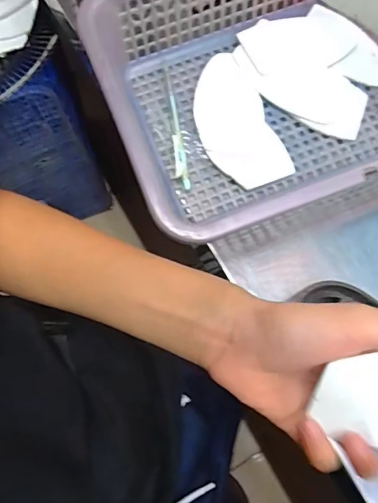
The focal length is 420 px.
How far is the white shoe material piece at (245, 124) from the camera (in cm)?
41.6
